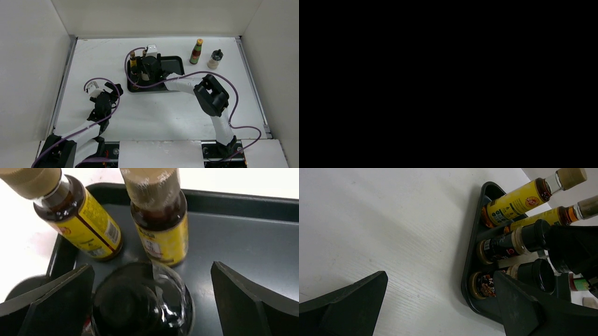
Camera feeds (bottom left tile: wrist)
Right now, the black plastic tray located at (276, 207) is 16.0 cm from the gripper tips.
